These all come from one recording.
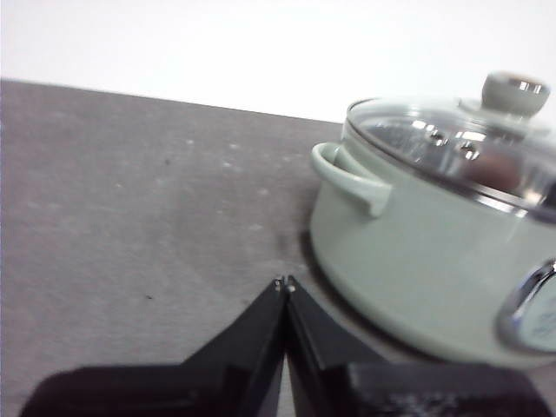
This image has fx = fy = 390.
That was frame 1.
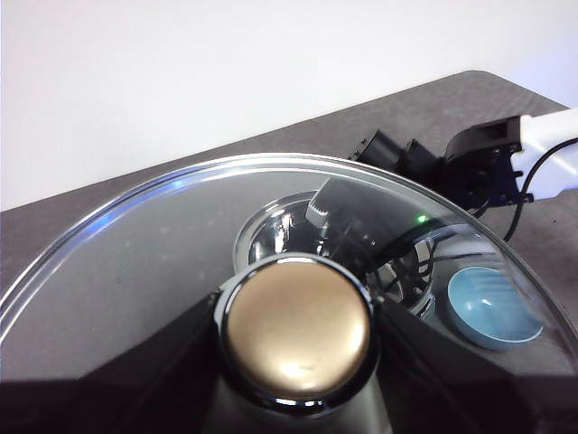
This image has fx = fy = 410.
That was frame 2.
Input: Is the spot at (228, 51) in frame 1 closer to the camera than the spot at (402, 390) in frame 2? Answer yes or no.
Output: No
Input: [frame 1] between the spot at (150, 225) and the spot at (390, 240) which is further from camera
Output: The spot at (150, 225)
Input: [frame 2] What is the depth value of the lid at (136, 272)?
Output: 180 mm
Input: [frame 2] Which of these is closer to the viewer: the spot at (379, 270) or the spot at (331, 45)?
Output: The spot at (379, 270)
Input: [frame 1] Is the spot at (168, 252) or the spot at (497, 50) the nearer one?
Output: The spot at (168, 252)
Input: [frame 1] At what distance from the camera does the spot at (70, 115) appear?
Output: 574 mm
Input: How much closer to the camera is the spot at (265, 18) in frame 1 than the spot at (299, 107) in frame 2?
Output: 265 mm
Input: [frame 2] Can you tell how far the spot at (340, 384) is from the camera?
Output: 95 mm
